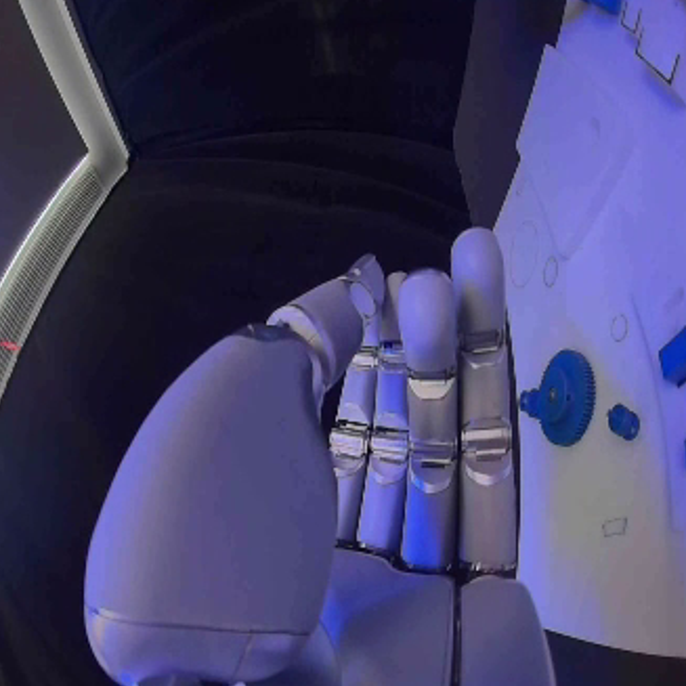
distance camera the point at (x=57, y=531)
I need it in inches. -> approx. 21.0 inches
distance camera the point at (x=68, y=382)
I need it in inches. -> approx. 28.5 inches
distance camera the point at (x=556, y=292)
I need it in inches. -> approx. 9.0 inches
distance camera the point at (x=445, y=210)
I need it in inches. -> approx. 29.9 inches
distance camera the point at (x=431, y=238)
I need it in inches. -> approx. 28.8 inches
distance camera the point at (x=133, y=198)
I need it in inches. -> approx. 41.7 inches
